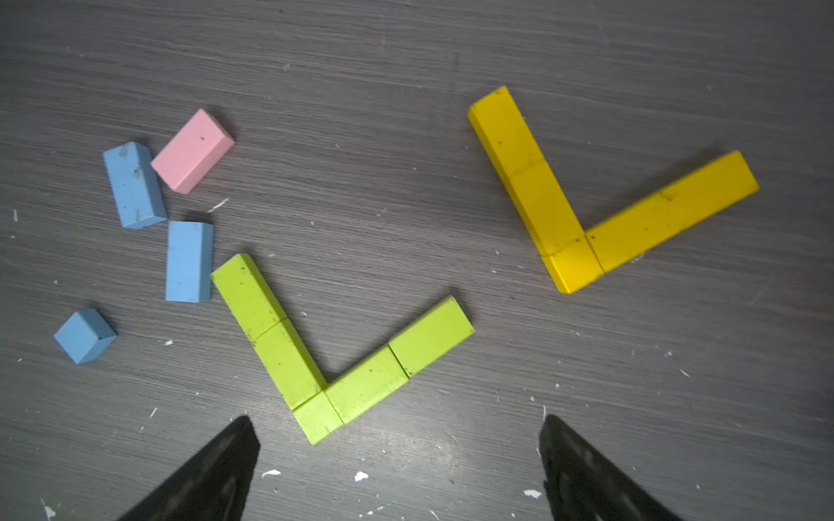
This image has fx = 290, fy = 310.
the lime green block near column 441, row 328 z-depth	221 mm.
the pink block near column 201, row 142 depth from viewpoint	234 mm.
end effector lateral offset to the lime green brick near column 378, row 377	Left by 21 mm.
Up or down in image to aim the fingers at the pink block near column 201, row 142	Up.
the light blue block near column 134, row 181 from fingertips, gripper axes	Left by 222 mm, up by 37 mm and forward by 176 mm.
the pink block near column 201, row 142 lateral side vs the fingertips	Left.
forward distance from the gripper tips along the tool axis to the lime green brick near column 378, row 377	101 mm.
end effector lateral offset to the lime green block near column 441, row 328	Right by 27 mm.
